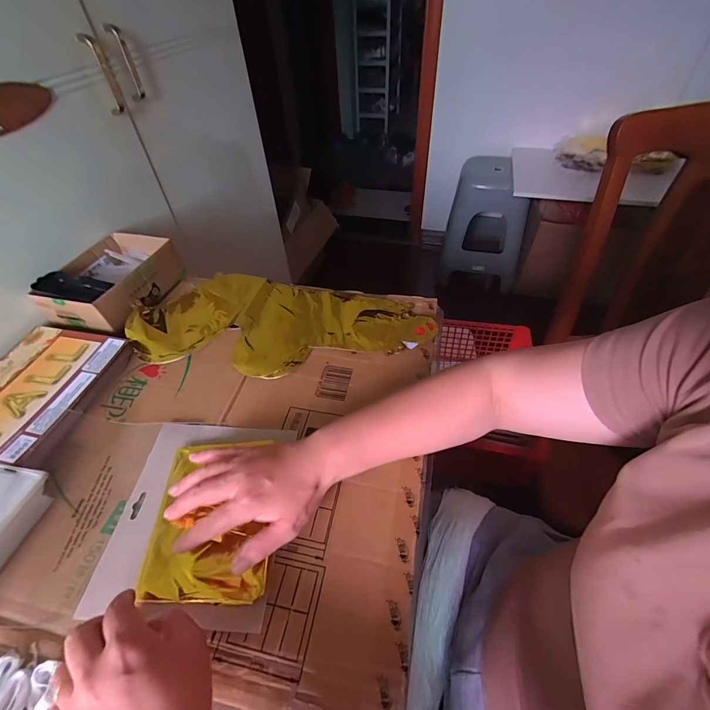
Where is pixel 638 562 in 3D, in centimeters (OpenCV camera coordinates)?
(17.0, 12.4, 21.5)

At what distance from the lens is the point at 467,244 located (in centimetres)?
217.8

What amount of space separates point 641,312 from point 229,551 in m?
0.927

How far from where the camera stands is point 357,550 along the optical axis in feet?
1.137

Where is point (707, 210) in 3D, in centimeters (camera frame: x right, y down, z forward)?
(70.2, -28.8, 71.4)

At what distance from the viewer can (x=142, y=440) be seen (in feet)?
1.397

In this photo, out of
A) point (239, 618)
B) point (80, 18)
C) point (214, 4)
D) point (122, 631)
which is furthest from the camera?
point (214, 4)

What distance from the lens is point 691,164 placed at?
686mm

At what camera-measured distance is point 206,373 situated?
0.499 meters

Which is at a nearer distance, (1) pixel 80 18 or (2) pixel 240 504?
(2) pixel 240 504

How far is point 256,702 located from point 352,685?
0.075m

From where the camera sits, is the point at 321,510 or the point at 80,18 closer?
the point at 321,510

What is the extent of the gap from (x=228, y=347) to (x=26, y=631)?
1.145 feet

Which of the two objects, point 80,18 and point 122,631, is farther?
point 80,18

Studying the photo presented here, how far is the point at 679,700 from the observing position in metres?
0.179

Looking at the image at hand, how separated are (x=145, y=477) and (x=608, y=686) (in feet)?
1.390

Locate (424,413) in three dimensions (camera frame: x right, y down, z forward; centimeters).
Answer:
(6.9, 5.8, 35.6)

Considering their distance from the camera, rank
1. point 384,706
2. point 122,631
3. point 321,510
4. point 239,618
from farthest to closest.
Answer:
point 321,510 > point 239,618 > point 384,706 > point 122,631

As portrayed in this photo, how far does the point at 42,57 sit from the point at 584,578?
899mm

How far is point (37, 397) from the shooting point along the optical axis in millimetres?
452

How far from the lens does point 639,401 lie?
251 millimetres

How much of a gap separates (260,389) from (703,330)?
42.7 cm

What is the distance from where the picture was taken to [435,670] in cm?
46.4
